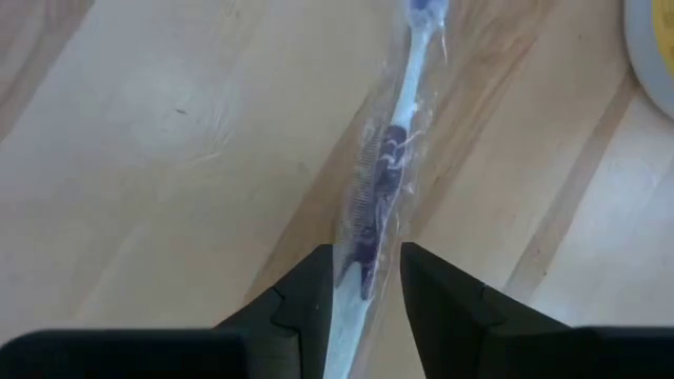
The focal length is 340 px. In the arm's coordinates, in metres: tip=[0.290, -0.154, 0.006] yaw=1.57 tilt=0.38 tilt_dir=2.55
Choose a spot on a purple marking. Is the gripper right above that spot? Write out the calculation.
Purple marking: at (362, 247)
Spot straight below the gripper: (359, 244)
Offset right in the image: about 0.001 m
Offset up in the image: about -0.002 m
Image right, in the arm's axes = (cos(yaw), sin(yaw)) = (cos(1.57), sin(1.57)) = (0.001, 1.000)
Image up, in the arm's axes = (-sin(yaw), cos(yaw)) = (-1.000, 0.001)
Move = offset right * image right + offset up * image up = 0.001 * (0.001, 1.000) + (-0.002) * (-1.000, 0.001) = (0.002, 0.001) m
Target = tip + move = (0.290, -0.154) + (0.002, 0.001) = (0.292, -0.153) m
Length of the move = sqrt(0.002^2 + 0.001^2) = 0.002 m
Lined up (within 0.02 m)? 0.002 < 0.02, so yes
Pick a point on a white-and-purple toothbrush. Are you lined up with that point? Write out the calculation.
White-and-purple toothbrush: at (381, 158)
Spot straight below the gripper: (359, 244)
Offset right in the image: about 0.008 m
Offset up in the image: about 0.031 m
Image right, in the arm's axes = (cos(yaw), sin(yaw)) = (cos(1.57), sin(1.57)) = (0.001, 1.000)
Image up, in the arm's axes = (-sin(yaw), cos(yaw)) = (-1.000, 0.001)
Move = offset right * image right + offset up * image up = 0.008 * (0.001, 1.000) + 0.031 * (-1.000, 0.001) = (-0.031, 0.008) m
Target = tip + move = (0.290, -0.154) + (-0.031, 0.008) = (0.259, -0.146) m
Length of the move = sqrt((-0.031)^2 + 0.008^2) = 0.032 m
Lined up (within 0.02 m)? 0.032 >= 0.02, so no
